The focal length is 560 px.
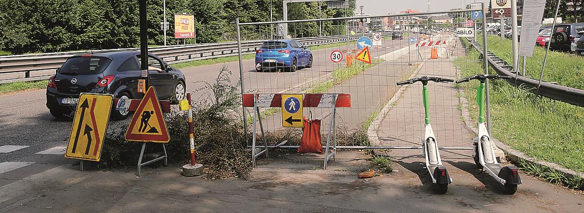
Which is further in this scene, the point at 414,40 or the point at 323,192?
the point at 414,40

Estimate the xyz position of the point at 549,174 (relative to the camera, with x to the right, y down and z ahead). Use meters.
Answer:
(2.91, 0.77, 6.27)

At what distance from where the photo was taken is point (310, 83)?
11.6m

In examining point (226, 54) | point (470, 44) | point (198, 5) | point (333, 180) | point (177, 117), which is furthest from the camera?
point (198, 5)

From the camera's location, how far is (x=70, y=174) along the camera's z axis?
7.08 meters

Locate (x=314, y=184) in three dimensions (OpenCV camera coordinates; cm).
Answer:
(26, 90, 644)

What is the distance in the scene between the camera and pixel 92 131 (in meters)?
7.36

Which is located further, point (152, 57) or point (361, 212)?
point (152, 57)

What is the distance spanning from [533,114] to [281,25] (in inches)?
187

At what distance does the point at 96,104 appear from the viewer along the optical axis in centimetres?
745

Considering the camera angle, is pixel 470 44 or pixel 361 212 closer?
pixel 361 212

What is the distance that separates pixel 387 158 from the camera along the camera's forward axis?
7.36 metres

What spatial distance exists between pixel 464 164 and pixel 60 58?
60.4ft

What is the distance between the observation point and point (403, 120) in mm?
10305

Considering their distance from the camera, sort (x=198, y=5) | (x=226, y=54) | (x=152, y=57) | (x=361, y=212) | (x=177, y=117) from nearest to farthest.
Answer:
(x=361, y=212)
(x=177, y=117)
(x=152, y=57)
(x=226, y=54)
(x=198, y=5)

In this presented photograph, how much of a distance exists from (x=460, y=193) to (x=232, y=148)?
120 inches

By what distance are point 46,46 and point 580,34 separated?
3402 centimetres

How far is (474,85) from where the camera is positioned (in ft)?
45.0

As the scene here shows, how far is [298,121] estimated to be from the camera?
7.35 metres

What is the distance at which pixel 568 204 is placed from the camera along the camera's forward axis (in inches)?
214

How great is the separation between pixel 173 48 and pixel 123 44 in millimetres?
17278

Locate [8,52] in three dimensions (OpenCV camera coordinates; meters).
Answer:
(-18.72, -3.54, 36.72)

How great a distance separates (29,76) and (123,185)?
1539 centimetres
